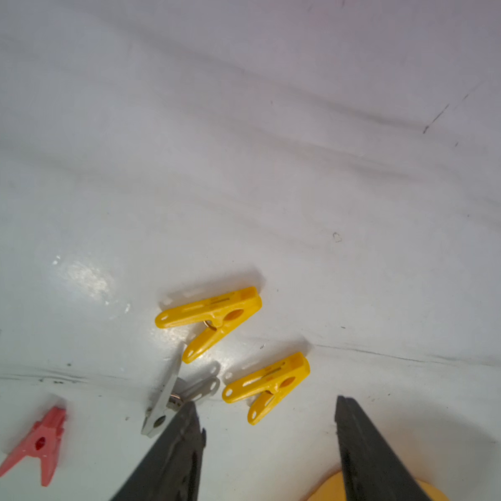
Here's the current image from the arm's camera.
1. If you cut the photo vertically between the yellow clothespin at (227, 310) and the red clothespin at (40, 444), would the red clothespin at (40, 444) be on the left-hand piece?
yes
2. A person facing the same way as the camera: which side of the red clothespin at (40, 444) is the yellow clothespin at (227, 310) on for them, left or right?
right
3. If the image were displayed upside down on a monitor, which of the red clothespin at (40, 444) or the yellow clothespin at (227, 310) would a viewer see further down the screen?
the yellow clothespin
